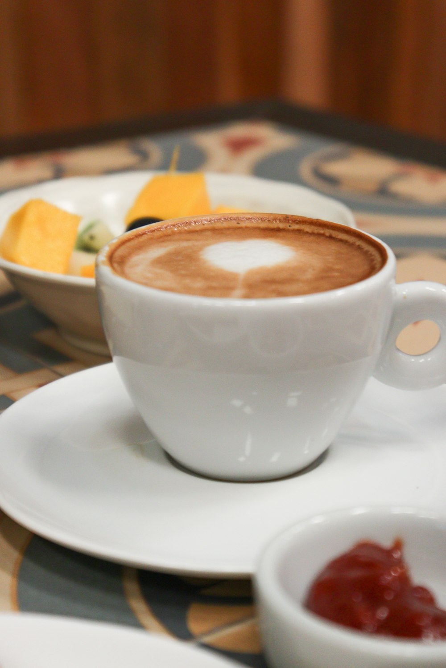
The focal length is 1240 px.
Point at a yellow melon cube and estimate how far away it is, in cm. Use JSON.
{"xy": [171, 197], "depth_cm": 49.0}
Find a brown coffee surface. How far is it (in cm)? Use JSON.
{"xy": [285, 278], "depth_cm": 33.6}
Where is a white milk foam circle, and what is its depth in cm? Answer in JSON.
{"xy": [246, 254], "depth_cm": 35.3}
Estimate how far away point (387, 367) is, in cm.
35.9
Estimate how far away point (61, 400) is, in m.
0.376
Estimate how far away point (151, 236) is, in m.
0.369
